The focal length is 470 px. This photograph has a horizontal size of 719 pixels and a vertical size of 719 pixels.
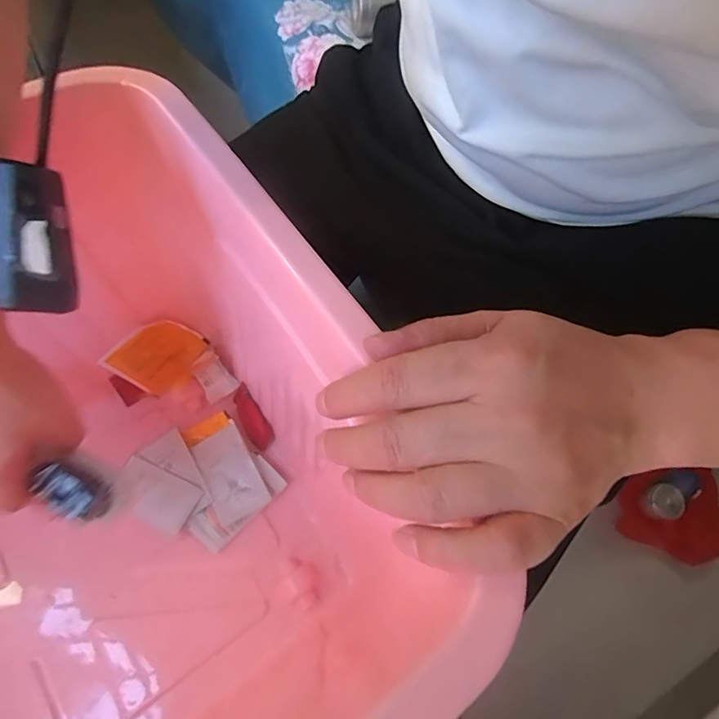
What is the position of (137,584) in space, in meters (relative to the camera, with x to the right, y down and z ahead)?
(-0.193, 0.196, 0.408)

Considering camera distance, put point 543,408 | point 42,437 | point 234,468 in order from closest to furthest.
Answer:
point 543,408, point 42,437, point 234,468

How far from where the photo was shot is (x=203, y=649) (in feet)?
1.27

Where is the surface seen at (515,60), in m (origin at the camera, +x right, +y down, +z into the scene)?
(0.083, -0.159, 0.249)

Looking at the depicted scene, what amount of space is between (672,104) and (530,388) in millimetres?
169

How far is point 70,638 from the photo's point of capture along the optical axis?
1.274 ft

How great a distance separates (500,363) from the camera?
16.4 cm

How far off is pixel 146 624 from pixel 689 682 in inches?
30.32

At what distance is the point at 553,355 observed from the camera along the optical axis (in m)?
0.17

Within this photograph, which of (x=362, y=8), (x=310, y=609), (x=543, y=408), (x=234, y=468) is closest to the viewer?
(x=543, y=408)

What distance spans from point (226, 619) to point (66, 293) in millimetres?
303

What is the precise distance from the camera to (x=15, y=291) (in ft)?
0.73

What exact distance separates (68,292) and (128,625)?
0.30m

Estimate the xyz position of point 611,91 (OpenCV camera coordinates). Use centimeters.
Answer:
(12.8, -13.6, 23.7)

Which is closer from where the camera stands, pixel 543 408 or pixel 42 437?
pixel 543 408

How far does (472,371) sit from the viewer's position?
0.539ft

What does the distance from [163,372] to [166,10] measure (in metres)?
1.16

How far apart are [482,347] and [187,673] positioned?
37.9 centimetres

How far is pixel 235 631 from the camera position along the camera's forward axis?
39.4 centimetres

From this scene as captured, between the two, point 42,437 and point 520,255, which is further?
point 520,255

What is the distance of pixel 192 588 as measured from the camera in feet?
1.34

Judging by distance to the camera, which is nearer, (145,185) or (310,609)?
(145,185)

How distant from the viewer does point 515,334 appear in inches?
7.01
